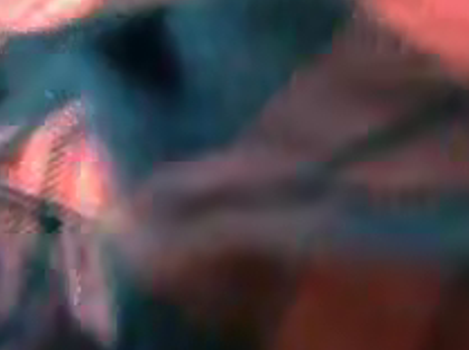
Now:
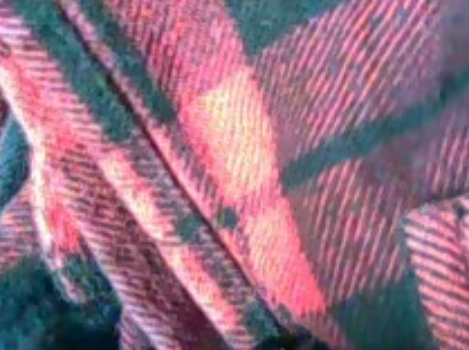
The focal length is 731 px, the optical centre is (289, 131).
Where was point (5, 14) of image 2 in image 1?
out of view
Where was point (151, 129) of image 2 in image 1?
out of view
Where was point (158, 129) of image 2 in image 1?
out of view
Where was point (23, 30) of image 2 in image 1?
out of view
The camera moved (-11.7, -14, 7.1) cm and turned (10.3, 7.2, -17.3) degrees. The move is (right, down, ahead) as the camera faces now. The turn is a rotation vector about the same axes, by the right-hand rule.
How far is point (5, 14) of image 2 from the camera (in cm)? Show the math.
Same point in image 1: out of view, so can't triangulate
Estimated depth ≈ 9.3 cm
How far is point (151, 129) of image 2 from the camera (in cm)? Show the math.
Same point in image 1: out of view, so can't triangulate
Estimated depth ≈ 9.5 cm
